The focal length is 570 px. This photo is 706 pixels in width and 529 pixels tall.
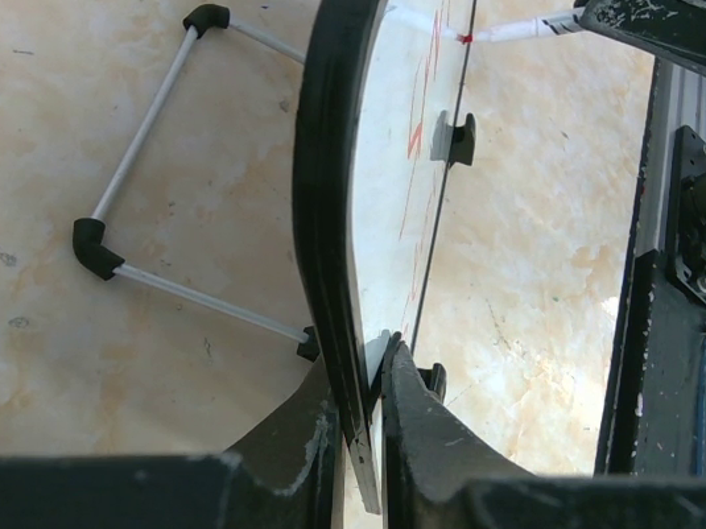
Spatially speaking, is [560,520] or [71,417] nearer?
[560,520]

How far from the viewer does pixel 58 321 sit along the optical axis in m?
0.209

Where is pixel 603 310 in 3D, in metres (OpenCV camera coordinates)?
(0.173, 0.032, 0.389)

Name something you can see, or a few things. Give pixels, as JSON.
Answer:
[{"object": "wire stand", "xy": [140, 136]}]

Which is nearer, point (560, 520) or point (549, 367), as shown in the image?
point (560, 520)

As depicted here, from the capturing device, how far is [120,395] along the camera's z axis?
211 mm

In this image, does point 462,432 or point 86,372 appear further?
point 86,372

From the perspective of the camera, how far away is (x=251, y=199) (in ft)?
0.889

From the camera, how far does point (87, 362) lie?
209mm

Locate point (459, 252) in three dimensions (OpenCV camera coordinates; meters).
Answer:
(0.063, -0.007, 0.333)

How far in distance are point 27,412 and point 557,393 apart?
0.897ft

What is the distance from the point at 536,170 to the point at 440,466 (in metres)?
0.362

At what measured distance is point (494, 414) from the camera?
0.302 m

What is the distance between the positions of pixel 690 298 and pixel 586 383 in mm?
161

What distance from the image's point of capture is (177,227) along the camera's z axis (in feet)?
0.811

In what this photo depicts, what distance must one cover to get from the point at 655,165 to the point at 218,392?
1.461 feet

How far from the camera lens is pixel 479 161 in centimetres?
37.5

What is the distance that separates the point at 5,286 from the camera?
0.672ft
